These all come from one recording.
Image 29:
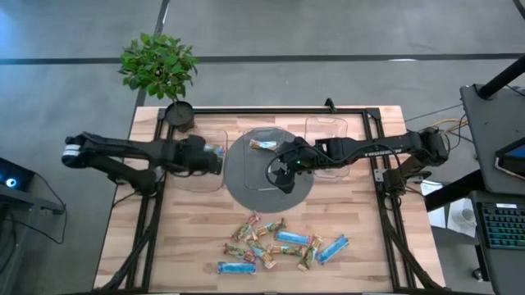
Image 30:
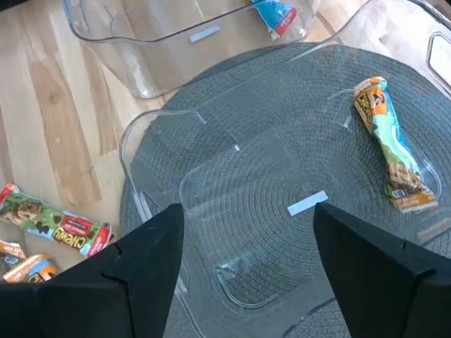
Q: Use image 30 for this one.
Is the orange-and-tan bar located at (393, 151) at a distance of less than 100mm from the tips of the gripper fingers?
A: No.
